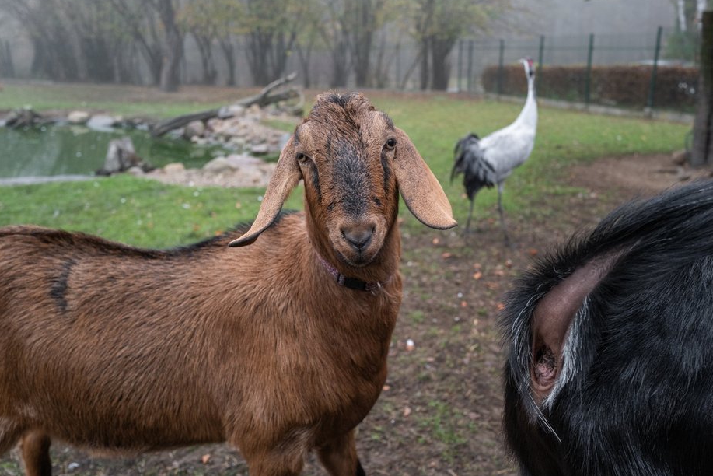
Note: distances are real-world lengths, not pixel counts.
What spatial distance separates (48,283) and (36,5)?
35.4m

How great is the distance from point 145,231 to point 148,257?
14.2 feet

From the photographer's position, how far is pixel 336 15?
26.9 metres

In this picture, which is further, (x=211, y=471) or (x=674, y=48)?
(x=674, y=48)

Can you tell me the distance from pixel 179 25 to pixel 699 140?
25.2 metres

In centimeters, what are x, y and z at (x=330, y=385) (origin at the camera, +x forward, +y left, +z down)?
(226, 10, 58)

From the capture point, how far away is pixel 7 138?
16467mm

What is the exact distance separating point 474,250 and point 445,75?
22.3 meters

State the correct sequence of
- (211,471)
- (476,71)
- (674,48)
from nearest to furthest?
(211,471), (674,48), (476,71)

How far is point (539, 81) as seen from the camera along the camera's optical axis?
20585 mm

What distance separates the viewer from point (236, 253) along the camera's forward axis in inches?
103

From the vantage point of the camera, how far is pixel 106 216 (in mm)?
7331

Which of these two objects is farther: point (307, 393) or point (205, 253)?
point (205, 253)

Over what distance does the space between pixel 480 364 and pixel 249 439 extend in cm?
234

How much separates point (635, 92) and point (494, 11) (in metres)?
11.8

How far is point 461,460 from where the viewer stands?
329 centimetres

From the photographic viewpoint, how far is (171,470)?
3284 mm

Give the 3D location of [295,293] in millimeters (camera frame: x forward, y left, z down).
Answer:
(2367, 255, 231)

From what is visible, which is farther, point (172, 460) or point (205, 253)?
point (172, 460)

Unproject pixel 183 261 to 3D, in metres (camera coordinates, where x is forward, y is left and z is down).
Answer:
(2.64, 0.80, 0.11)

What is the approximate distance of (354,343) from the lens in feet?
7.54

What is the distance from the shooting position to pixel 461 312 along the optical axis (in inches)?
195

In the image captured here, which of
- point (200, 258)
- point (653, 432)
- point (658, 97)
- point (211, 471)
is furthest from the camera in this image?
point (658, 97)
